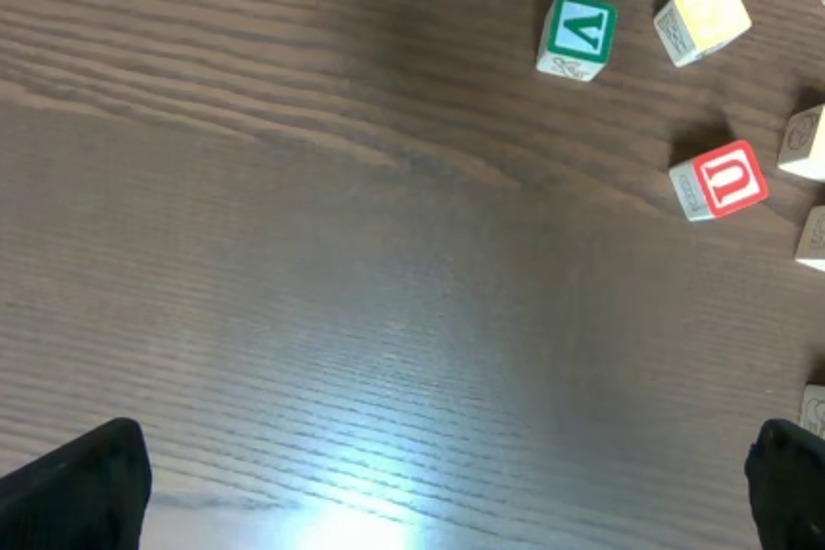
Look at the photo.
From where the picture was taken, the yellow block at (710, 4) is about 0.299m away.
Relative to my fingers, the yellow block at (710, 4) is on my right.
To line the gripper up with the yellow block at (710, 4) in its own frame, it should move 0.129m right and 0.041m up.
